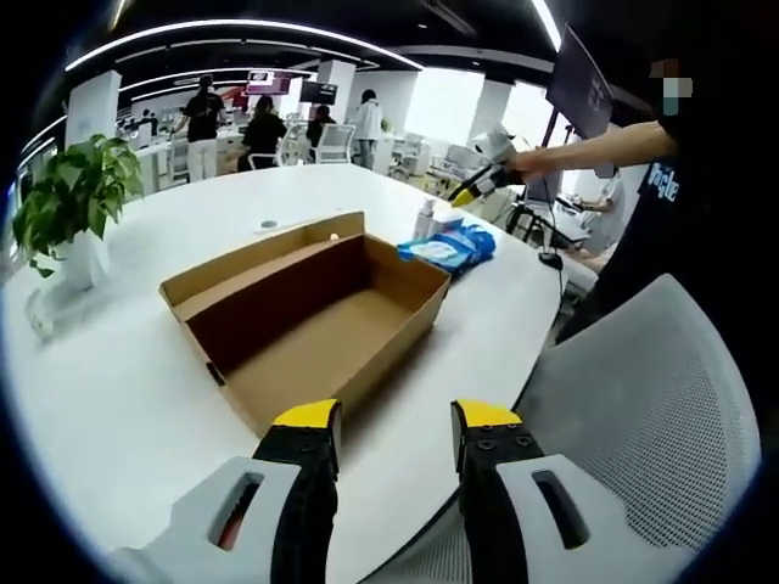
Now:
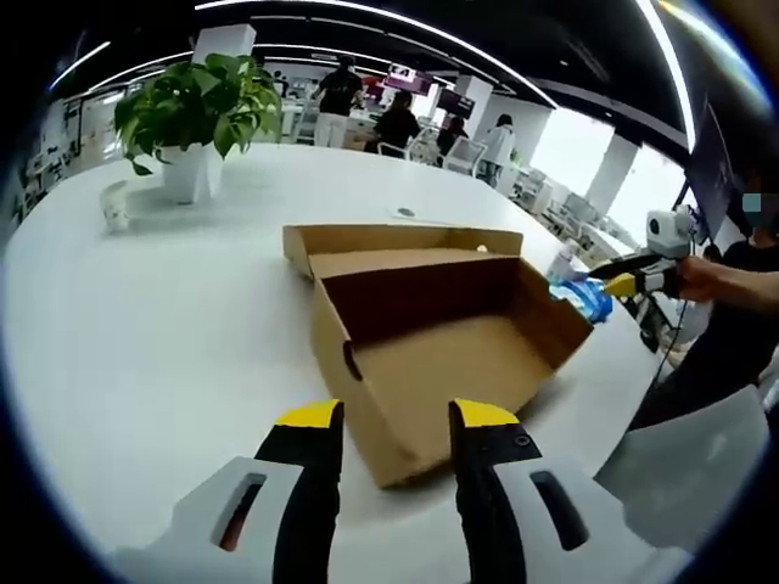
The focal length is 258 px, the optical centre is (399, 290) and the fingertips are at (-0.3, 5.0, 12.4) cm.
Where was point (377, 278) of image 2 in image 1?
[233, 301]
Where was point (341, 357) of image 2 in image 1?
[212, 376]
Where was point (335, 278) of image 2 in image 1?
[194, 316]
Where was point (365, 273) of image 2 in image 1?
[220, 301]
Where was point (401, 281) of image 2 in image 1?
[257, 295]
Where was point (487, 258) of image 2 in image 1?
[331, 245]
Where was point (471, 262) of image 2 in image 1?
[316, 254]
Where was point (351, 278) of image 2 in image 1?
[208, 311]
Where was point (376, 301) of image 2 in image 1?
[238, 320]
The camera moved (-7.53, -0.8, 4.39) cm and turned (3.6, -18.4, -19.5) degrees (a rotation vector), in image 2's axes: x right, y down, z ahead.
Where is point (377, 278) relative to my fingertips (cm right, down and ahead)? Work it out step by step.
In image 1: (233, 301)
Lens distortion: too large to triangulate
Estimated depth ≈ 22.5 cm
Right of the camera = (x - centre x) * depth / focal length = (377 - 399) * 22.5 / 258 = -1.9 cm
Down from the camera = (y - centre y) * depth / focal length = (278 - 290) * 22.5 / 258 = -1.0 cm
Offset = (right, down, depth) - fingertips = (-1.9, -1.0, 22.5) - (-0.3, 5.0, 12.4) = (-1.6, -6.0, 10.1) cm
If I closed now, would that point be between the fingertips? no
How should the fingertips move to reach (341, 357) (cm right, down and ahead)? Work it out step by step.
In image 1: (212, 376)
Lens distortion: too large to triangulate
Estimated depth ≈ 16.5 cm
Right of the camera ≈ -3.9 cm
Down from the camera ≈ 4.5 cm
Offset = (right, down, depth) - fingertips = (-3.9, 4.5, 16.5) - (-0.3, 5.0, 12.4) = (-3.6, -0.5, 4.1) cm
If I closed now, would that point be between the fingertips? no
